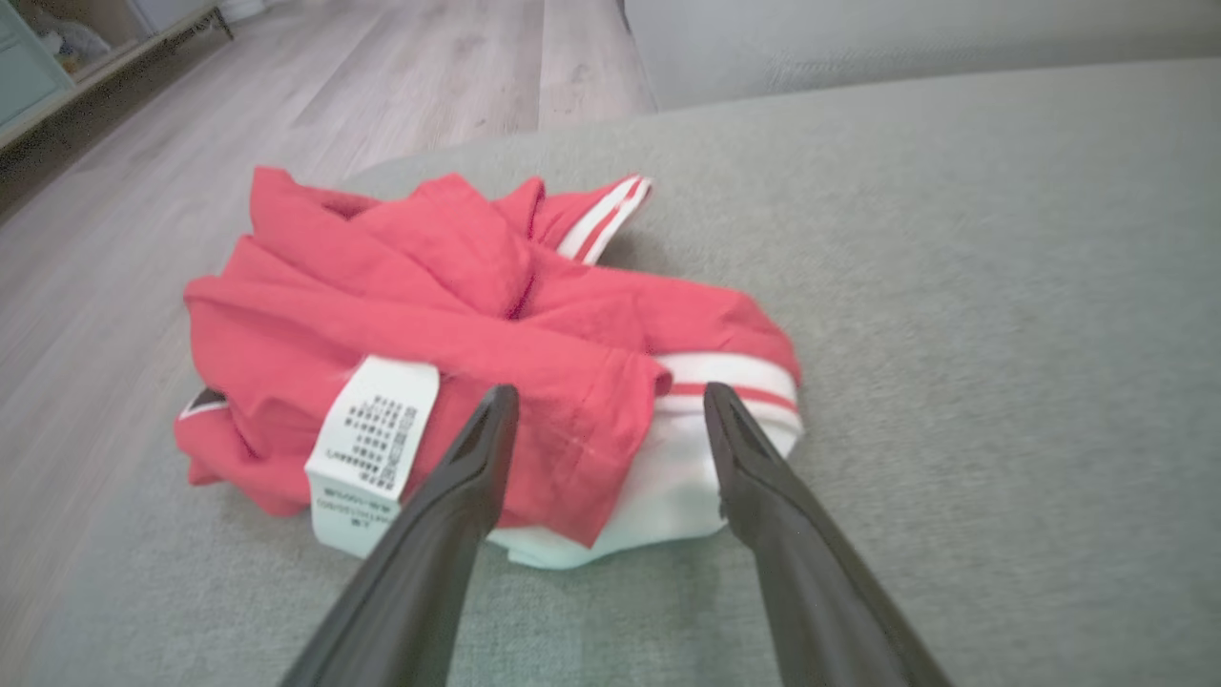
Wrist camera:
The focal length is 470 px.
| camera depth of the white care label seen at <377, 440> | 11 centimeters |
